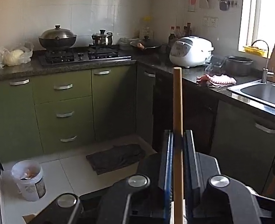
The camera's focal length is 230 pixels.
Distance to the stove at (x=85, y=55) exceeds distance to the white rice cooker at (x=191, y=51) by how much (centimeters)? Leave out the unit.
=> 30
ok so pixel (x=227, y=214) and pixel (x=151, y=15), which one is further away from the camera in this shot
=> pixel (x=151, y=15)
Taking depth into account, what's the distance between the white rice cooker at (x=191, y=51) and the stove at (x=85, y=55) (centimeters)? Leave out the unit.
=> 88
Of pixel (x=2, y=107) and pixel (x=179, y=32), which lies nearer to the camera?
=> pixel (x=2, y=107)
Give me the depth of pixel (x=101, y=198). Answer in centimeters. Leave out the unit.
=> 8
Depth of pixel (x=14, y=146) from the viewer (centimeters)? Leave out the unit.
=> 161
